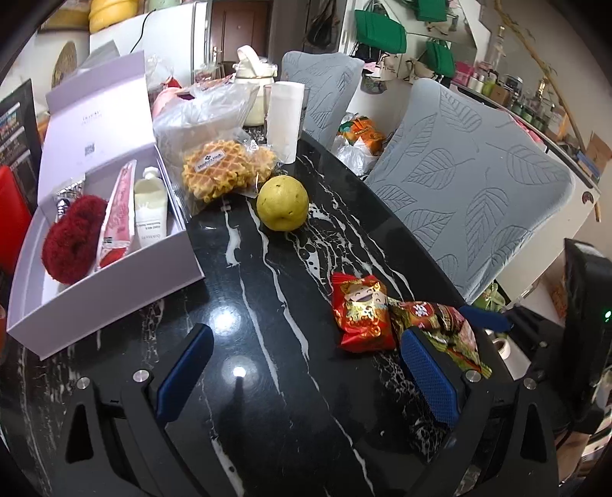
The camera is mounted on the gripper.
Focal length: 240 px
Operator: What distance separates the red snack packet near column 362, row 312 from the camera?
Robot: Around 16.5 centimetres.
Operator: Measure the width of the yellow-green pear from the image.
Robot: My estimate is 5.0 centimetres.
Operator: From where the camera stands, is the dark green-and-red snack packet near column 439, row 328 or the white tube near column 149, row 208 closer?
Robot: I'd say the dark green-and-red snack packet.
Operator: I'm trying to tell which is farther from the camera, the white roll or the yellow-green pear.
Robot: The white roll lies farther out.
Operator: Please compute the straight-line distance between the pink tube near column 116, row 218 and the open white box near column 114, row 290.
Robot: About 9.3 centimetres apart.
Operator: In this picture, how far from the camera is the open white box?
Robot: Somewhere near 14.0 centimetres.
